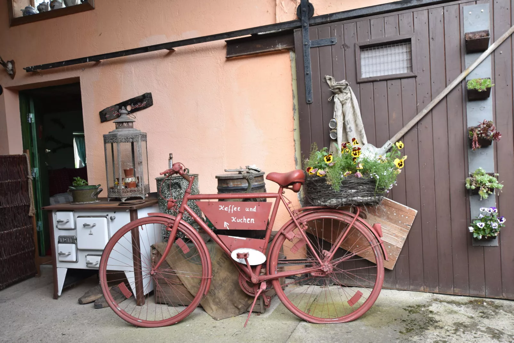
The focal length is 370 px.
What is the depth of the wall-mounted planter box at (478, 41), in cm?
287.5
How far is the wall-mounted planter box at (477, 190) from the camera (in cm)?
297.9
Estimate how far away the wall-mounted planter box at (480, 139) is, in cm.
291.6
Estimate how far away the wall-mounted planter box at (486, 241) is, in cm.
299.8
